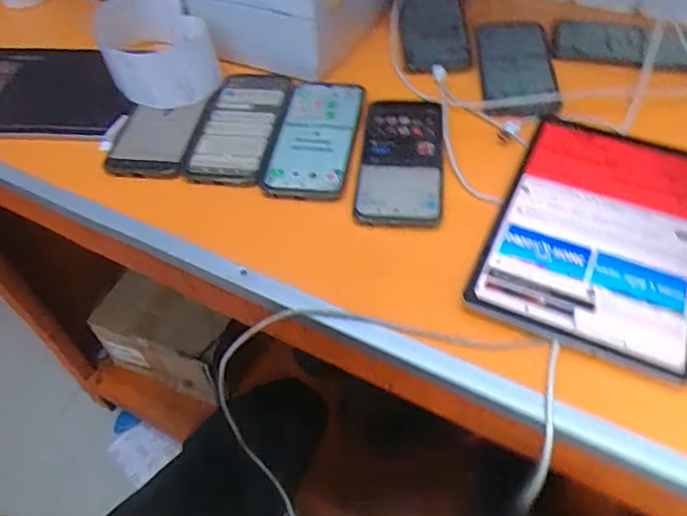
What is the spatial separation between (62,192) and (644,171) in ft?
1.78

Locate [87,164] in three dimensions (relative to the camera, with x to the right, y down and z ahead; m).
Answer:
(-0.255, -0.093, 0.556)

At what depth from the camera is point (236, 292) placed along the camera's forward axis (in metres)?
0.47

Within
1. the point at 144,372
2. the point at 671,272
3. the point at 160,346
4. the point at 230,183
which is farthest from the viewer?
the point at 144,372

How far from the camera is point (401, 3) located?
0.70 meters

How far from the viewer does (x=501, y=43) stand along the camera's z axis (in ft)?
2.15

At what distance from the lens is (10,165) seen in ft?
1.85

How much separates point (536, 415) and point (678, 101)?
1.247ft

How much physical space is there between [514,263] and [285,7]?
34.4 centimetres

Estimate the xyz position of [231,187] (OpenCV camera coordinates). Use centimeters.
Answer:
(-10.7, -6.7, 53.3)

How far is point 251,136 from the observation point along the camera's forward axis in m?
0.57

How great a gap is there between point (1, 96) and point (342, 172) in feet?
1.57

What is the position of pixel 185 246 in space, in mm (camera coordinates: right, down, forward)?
(-138, -10, 487)

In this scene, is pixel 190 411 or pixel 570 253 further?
pixel 190 411

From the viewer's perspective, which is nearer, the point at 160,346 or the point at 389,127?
the point at 389,127

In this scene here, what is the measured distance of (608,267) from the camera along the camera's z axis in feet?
1.45

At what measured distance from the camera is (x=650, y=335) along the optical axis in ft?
1.32

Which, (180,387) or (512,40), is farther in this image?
(180,387)

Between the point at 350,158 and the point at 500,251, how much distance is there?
6.88 inches

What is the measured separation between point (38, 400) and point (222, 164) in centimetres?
92.3

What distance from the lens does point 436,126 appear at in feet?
1.84

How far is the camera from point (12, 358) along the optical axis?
1.17m

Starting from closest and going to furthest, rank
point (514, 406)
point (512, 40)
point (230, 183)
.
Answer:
point (514, 406) → point (230, 183) → point (512, 40)
